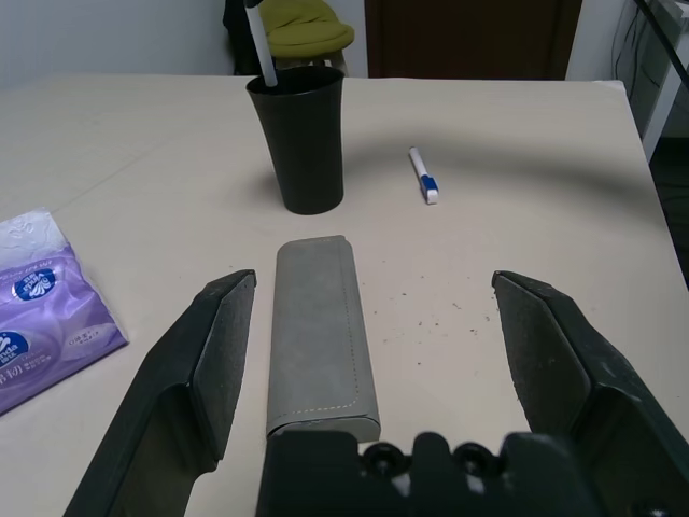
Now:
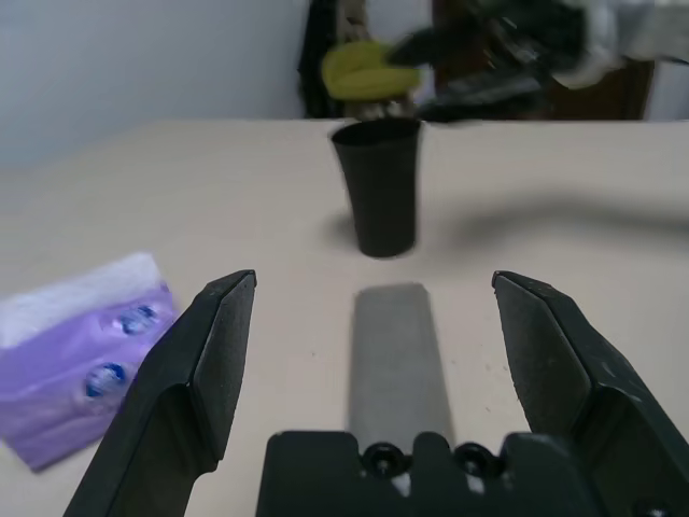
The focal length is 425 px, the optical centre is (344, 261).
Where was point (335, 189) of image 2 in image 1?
[260, 146]
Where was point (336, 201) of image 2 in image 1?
[260, 158]
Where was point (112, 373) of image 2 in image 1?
[7, 340]
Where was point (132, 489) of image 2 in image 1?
on the gripper
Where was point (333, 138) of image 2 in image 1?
[249, 87]
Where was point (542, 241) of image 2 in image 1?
[461, 193]
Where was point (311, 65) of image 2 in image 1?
[239, 19]
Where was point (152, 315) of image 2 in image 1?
[55, 278]
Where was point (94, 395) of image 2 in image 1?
out of view
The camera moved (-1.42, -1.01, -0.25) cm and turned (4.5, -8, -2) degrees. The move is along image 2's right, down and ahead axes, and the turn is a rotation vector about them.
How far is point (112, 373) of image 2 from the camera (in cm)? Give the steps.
Match in image 1: (7, 340)
Lens distortion: small
Without the rotation = (7, 340) rotated by (-4.5, 8, 2) degrees = (87, 356)
Parallax in x = 87 - 112 = -25 px
Pixels from centre = 87 - 344 = -257 px
Depth = (focal length · move right - pixels from centre · move ahead) / parallax = (425 · (-1.42) - (-257) · (-0.25)) / (-25) = (-603.5 - 64.25) / (-25) = -667.75 / (-25) = 26.7 cm
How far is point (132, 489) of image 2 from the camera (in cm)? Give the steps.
Match in image 1: it moves with the camera, so can't triangulate
Estimated depth ≈ 6.4 cm
